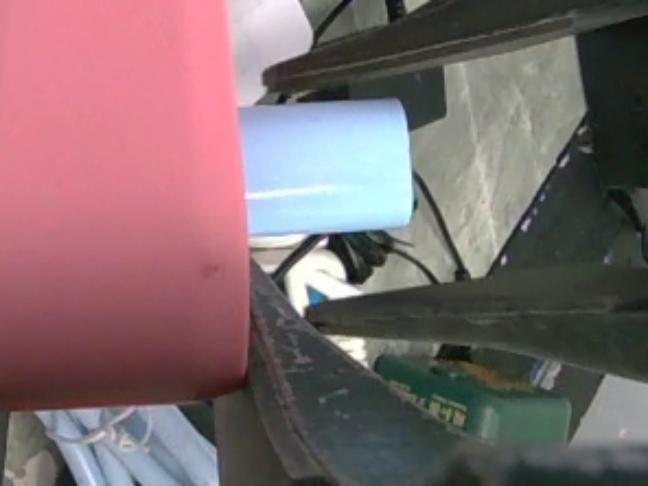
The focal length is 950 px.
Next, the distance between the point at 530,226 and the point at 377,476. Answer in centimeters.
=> 38.7cm
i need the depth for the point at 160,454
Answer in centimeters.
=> 25.2cm
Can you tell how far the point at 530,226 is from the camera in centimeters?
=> 44.4cm
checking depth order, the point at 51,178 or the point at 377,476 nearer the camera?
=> the point at 377,476
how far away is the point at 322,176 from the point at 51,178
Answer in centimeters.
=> 10.1cm
